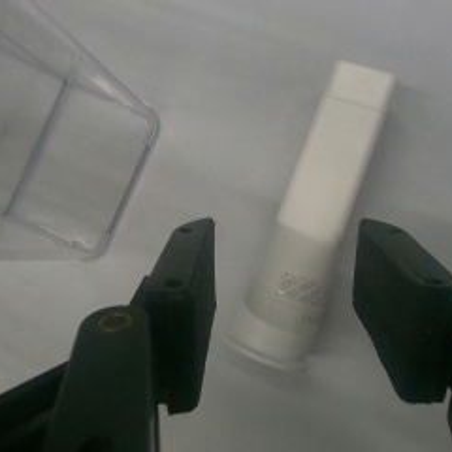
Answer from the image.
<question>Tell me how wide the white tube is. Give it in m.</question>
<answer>Looks like 0.018 m.</answer>
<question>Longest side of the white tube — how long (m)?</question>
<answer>Around 0.086 m, longest side.</answer>
